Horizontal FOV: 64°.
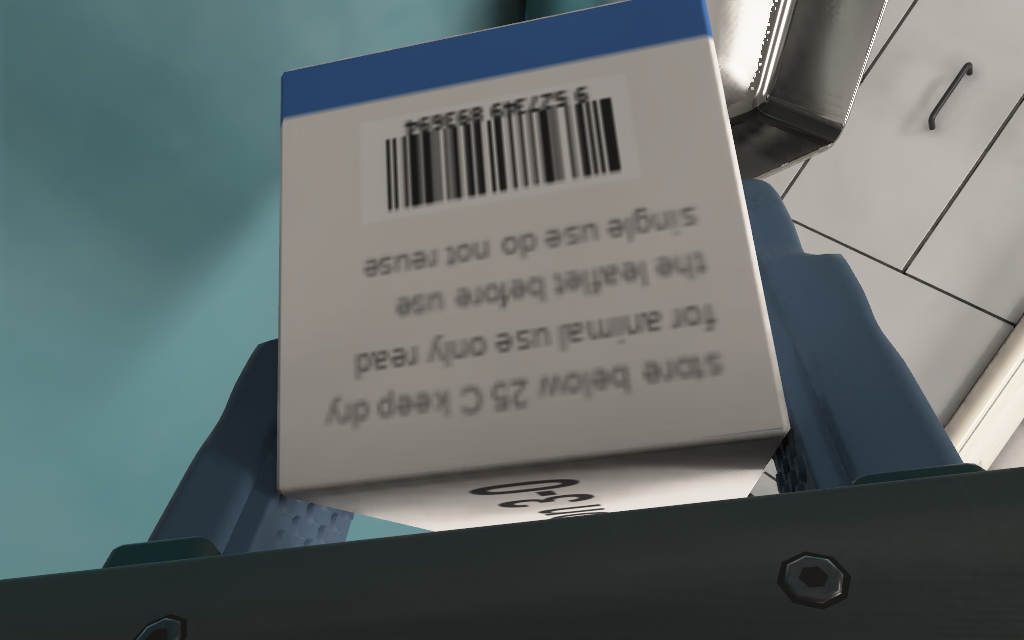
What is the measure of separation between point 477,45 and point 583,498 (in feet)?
0.221

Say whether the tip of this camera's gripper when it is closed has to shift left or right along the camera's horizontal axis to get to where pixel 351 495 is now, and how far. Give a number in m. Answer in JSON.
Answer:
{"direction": "left", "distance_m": 0.027}

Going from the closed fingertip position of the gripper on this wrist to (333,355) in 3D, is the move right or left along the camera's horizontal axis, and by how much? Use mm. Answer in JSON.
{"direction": "left", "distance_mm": 29}

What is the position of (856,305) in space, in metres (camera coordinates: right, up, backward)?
(0.043, 0.002, -0.103)

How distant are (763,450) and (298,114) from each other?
75 millimetres

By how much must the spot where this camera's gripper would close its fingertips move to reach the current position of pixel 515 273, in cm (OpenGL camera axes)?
(-0.7, -0.5, 5.3)

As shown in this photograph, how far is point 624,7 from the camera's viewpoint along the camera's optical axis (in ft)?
0.352

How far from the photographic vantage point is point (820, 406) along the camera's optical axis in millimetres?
90

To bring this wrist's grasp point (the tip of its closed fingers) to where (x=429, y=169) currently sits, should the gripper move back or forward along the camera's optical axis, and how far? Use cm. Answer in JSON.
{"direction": "back", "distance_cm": 4.6}

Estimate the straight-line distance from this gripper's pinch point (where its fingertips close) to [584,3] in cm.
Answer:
12.8

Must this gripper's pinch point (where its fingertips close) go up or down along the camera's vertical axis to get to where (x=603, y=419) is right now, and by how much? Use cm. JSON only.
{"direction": "down", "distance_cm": 2.2}

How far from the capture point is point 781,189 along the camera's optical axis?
58.77 inches

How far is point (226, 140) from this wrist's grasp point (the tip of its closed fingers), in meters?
0.113

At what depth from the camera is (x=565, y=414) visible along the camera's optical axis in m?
0.092

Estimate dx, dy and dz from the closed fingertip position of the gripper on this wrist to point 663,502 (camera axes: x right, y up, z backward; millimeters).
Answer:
(19, -42, 12)

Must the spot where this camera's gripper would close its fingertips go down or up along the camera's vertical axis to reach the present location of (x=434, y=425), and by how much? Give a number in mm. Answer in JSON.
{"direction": "down", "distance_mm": 23}

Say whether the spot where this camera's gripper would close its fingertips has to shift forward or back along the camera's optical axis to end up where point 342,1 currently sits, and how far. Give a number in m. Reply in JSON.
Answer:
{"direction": "forward", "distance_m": 0.071}

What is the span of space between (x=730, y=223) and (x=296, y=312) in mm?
54

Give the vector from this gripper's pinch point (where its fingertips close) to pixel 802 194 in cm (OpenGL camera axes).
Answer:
(51.5, 21.5, -131.9)

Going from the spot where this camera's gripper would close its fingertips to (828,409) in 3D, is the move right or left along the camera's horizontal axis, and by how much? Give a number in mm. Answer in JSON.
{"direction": "right", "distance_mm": 27}
